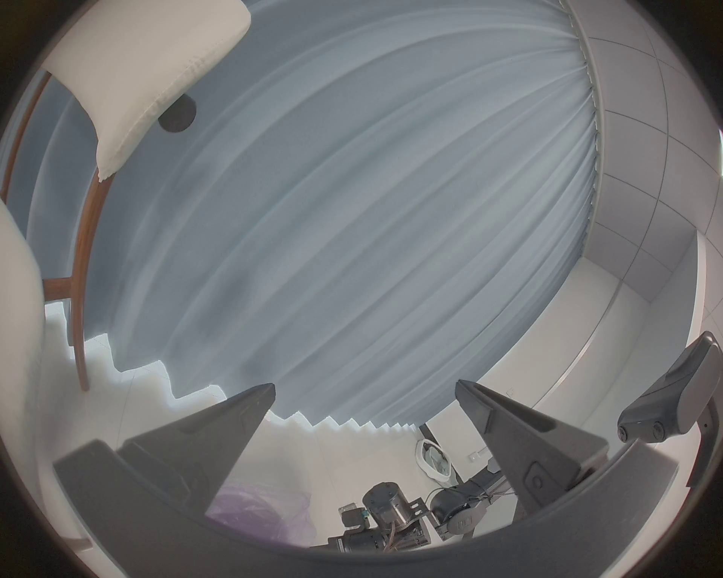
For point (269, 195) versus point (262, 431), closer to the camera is point (269, 195).
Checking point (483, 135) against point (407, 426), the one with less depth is point (483, 135).
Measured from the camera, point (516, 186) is 52.6 centimeters away.
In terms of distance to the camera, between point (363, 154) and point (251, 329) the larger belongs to point (251, 329).
